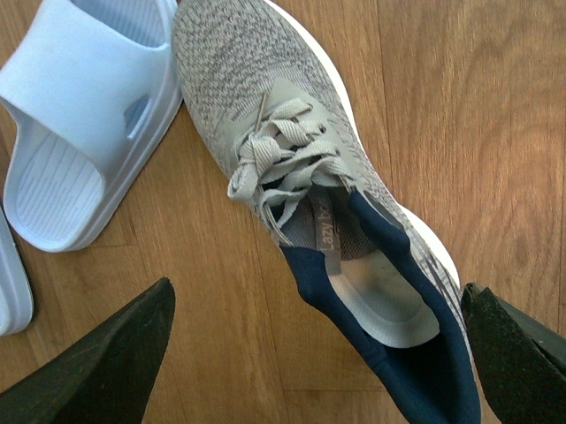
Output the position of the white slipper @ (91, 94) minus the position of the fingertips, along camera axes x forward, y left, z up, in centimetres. (11.5, 12.7, 9.7)
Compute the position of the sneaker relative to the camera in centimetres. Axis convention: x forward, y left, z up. (17.5, 0.8, 6.0)
